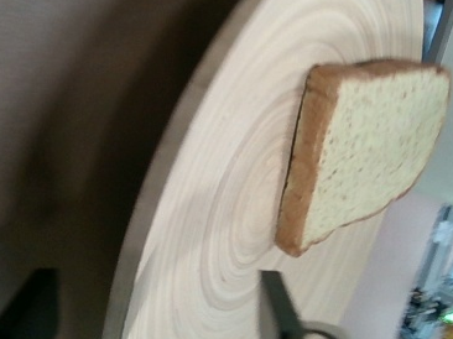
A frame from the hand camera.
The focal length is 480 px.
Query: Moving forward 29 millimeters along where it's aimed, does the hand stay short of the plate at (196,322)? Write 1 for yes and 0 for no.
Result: 1
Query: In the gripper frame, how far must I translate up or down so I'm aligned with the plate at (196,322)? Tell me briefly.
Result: I'd say 36 millimeters down.
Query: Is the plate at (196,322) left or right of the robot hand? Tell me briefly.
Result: It's right for the plate at (196,322).
